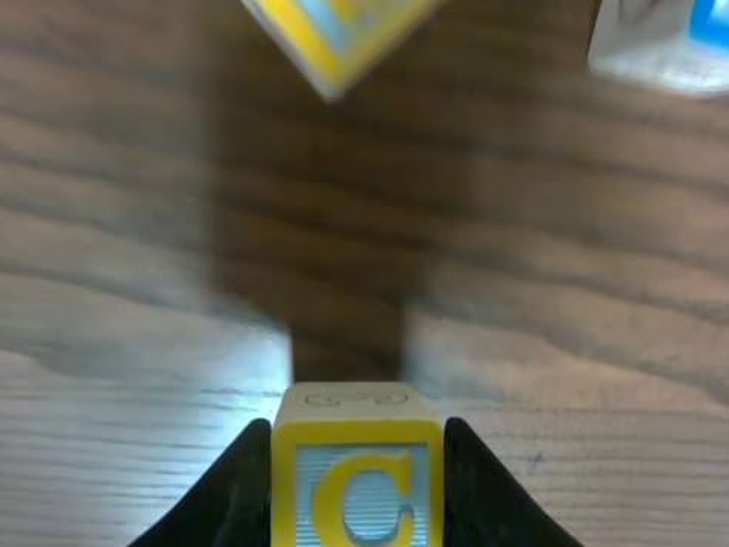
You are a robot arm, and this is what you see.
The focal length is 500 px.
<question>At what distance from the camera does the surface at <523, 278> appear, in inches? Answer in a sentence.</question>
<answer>From the look of it, the surface at <523, 278> is 5 in from the camera.</answer>
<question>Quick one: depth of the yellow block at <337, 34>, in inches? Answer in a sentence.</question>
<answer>From where the picture was taken, the yellow block at <337, 34> is about 3 in away.</answer>
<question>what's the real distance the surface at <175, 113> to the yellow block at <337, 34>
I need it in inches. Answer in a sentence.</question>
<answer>A string stretched from the surface at <175, 113> to the yellow block at <337, 34> would measure 2 in.</answer>
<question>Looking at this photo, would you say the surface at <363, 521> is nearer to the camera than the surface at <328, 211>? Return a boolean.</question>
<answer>true</answer>
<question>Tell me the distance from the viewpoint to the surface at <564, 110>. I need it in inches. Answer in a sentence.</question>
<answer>The surface at <564, 110> has a depth from the camera of 4 in.</answer>
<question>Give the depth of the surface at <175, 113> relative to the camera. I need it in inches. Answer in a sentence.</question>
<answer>The distance from the camera to the surface at <175, 113> comes out to 4 in.</answer>
